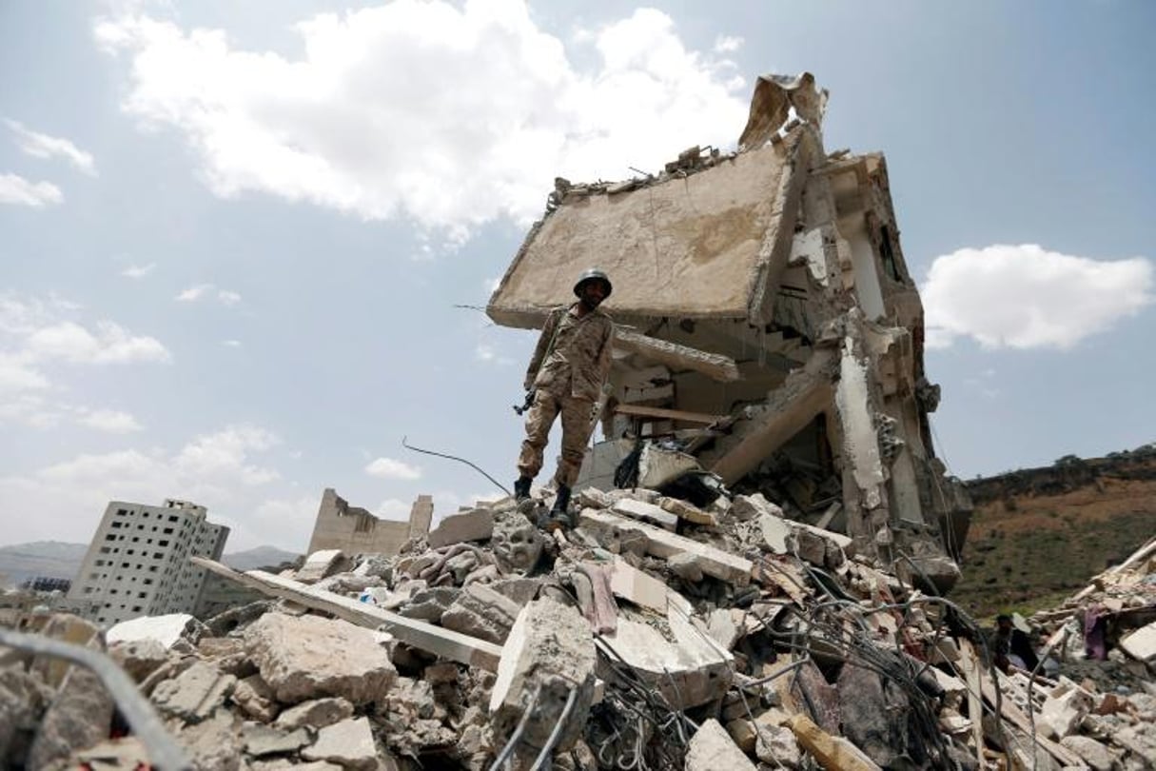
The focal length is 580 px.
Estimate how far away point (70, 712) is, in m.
1.160
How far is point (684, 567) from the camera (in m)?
3.846
